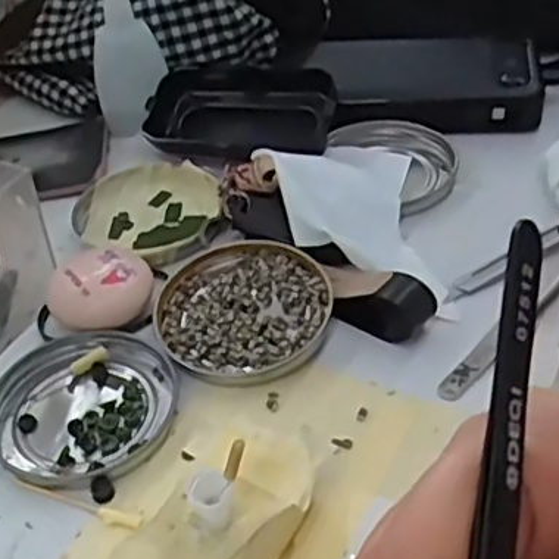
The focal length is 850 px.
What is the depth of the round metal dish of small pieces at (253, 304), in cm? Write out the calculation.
Endpoints: (153, 313), (330, 312)
True span ≈ 8.0 cm
Apparent span = √((330 - 153)² + (313 - 312)²) = 177 px
Distance = focal length × true span / apparent span = 850 × 8.0 / 177 = 38.4 cm
